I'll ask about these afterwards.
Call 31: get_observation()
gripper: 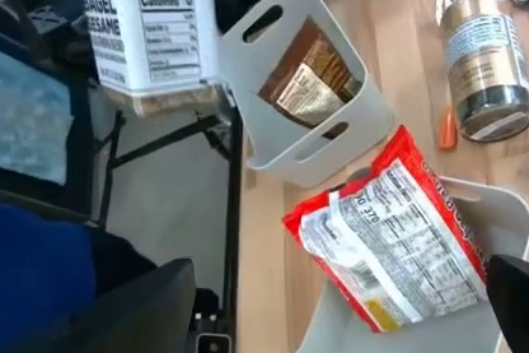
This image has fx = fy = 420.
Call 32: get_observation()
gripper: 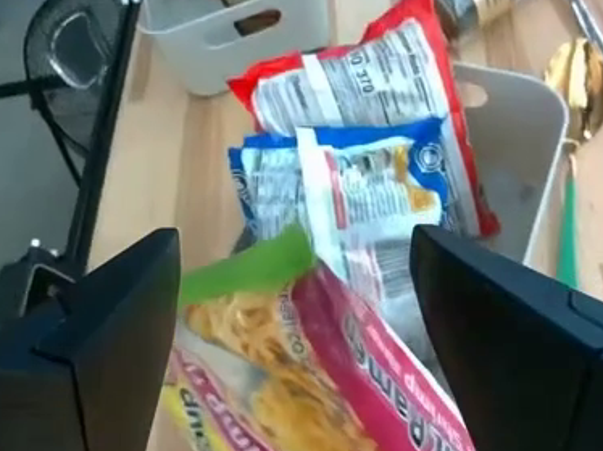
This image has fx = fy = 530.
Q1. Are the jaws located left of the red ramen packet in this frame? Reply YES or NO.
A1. YES

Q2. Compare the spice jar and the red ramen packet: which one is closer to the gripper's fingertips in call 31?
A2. red ramen packet

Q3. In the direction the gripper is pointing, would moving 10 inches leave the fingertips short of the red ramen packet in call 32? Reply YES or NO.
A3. NO

